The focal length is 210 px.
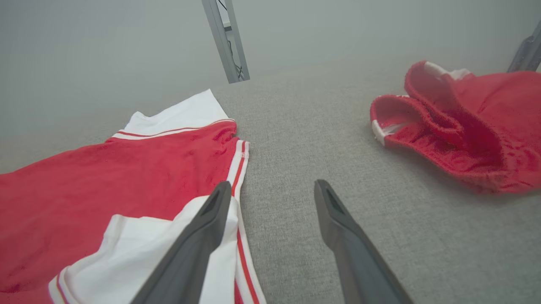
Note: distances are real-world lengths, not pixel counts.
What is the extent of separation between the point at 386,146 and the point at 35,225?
0.341m

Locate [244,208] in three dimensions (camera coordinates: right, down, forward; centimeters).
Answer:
(-2.2, 3.3, 17.6)

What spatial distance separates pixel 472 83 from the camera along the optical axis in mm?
178

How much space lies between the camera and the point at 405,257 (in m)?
0.134

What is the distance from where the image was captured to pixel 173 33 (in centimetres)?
56.7

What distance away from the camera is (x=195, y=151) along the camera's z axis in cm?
21.8

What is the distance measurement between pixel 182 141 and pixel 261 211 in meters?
0.136

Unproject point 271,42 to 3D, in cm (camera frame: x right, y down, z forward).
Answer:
(0.4, -37.6, 61.2)

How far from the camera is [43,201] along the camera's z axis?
214 millimetres

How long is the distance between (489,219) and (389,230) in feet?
0.239

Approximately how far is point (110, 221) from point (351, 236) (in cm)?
18.5

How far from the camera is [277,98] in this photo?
11.78 inches

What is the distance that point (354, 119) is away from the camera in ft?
0.775

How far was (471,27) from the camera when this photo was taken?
60.3cm

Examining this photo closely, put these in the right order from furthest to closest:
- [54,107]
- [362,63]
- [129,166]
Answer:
[54,107] → [362,63] → [129,166]

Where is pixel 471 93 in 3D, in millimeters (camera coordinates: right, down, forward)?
(173, -65, 172)

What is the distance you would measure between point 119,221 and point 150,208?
2.5 centimetres

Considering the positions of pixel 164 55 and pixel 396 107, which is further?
pixel 164 55

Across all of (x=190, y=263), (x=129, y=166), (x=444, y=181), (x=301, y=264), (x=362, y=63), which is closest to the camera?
(x=190, y=263)

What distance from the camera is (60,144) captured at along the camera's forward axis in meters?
0.322

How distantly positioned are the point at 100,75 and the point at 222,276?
76.4 centimetres

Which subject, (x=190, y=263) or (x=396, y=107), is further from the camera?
(x=396, y=107)

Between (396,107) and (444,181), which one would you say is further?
(396,107)
